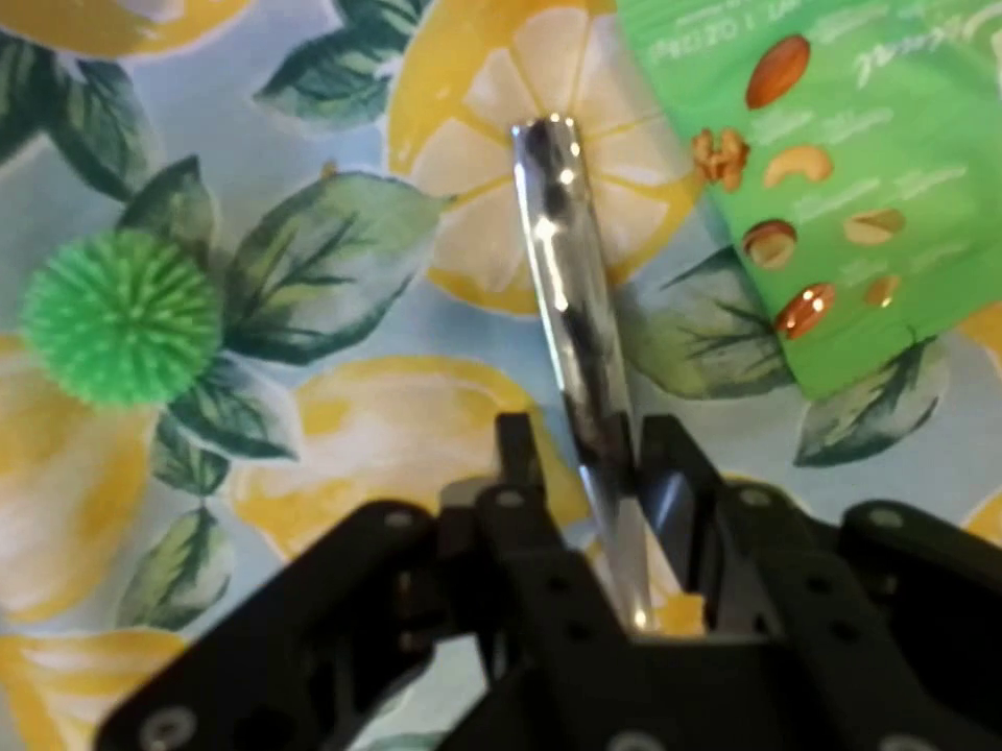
The green packet, compared to the green spiky ball, appears on the right side in the image.
In image terms, the vertical direction the green spiky ball must move to reach the green packet is up.
